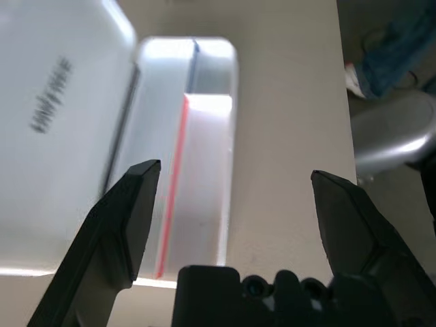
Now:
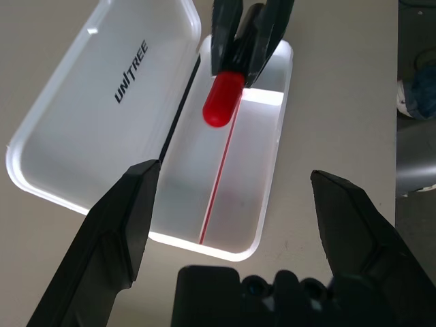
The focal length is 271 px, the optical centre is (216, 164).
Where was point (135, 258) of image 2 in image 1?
on the gripper
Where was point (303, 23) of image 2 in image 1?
[245, 21]
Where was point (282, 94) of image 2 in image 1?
[230, 98]
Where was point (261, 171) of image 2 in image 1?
[218, 185]
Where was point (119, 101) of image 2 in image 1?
[43, 133]
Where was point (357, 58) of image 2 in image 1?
[302, 52]
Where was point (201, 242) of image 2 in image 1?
[160, 276]
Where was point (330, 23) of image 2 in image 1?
[271, 18]
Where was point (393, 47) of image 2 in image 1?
[336, 37]
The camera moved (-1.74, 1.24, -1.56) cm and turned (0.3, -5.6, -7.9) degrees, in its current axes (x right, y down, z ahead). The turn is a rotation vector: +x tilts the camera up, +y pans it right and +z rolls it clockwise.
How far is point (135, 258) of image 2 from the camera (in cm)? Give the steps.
In image 1: it moves with the camera, so can't triangulate
Estimated depth ≈ 8.9 cm
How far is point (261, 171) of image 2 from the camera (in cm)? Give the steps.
In image 1: (218, 185)
Lens distortion: small
Without the rotation = (218, 185) rotated by (-0.3, 5.6, 7.9) degrees = (241, 188)
Parallax in x = 241 - 261 = -20 px
Pixels from centre = 241 - 216 = 25 px
Depth = (focal length * move right - pixels from centre * move ahead) / parallax = (271 * (-1.74) - 25 * (-1.56)) / (-20) = (-471.54 - (-39)) / (-20) = -432.54 / (-20) = 21.6 cm
